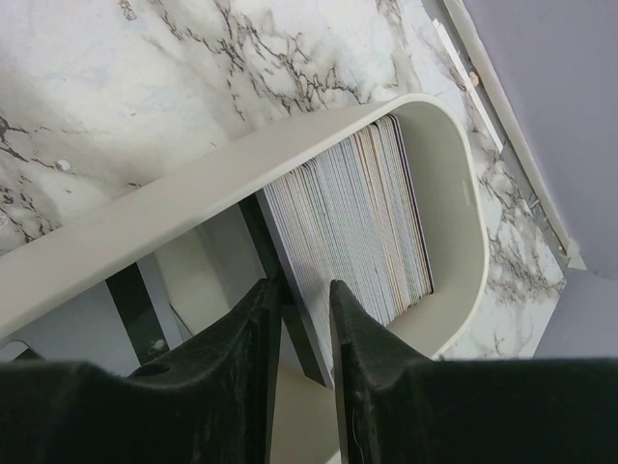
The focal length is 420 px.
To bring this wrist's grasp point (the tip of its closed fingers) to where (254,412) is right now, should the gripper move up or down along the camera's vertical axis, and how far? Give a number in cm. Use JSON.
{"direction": "down", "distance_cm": 1.9}

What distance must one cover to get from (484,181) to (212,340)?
0.27 metres

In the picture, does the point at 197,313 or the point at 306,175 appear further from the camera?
the point at 197,313

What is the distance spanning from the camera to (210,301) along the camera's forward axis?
0.19 meters

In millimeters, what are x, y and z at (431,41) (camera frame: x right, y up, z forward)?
(75, 117, 254)

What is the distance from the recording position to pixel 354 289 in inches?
6.52

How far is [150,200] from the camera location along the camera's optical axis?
0.14 m

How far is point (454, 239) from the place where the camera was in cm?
18.4

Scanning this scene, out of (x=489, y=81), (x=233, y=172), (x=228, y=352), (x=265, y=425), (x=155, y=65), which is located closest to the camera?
(x=228, y=352)

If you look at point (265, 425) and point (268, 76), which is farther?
point (268, 76)

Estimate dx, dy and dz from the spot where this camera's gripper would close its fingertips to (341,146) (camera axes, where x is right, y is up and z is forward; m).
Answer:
(0.013, 0.050, 0.001)

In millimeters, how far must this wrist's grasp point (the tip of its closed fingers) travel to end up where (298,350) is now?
32

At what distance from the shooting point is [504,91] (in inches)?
12.35

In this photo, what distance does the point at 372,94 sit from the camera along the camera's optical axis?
0.764 feet

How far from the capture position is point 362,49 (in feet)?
0.74

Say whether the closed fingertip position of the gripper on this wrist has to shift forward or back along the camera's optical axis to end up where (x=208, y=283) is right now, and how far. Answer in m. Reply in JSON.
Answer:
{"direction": "forward", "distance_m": 0.039}

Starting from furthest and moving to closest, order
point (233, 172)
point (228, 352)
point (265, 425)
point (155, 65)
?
point (155, 65), point (233, 172), point (265, 425), point (228, 352)

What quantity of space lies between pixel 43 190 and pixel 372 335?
0.424 ft

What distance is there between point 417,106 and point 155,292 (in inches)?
5.05

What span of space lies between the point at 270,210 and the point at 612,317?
1.386 ft

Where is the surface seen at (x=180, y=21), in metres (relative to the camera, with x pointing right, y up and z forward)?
(-0.052, 0.085, 0.169)

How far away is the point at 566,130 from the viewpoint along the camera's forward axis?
31.3 centimetres

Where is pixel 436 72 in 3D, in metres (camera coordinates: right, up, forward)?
(0.081, 0.100, 0.262)

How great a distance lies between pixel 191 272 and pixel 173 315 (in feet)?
0.07

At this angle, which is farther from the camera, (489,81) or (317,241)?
(489,81)

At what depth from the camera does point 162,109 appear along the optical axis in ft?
0.56

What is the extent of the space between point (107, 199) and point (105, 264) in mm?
75
